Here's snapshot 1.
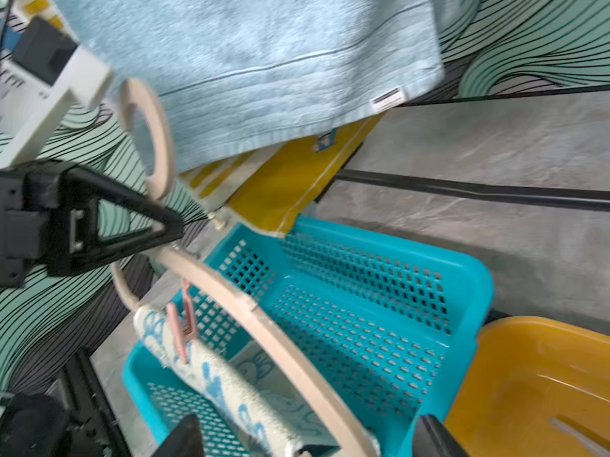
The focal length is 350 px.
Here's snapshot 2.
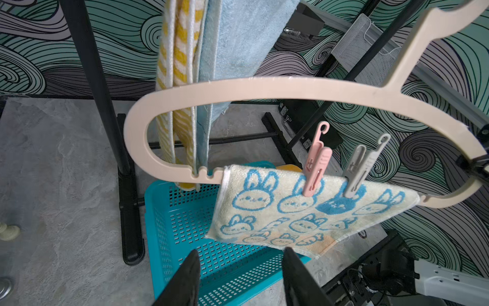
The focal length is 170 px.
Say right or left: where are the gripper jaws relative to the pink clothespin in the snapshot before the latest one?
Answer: Right
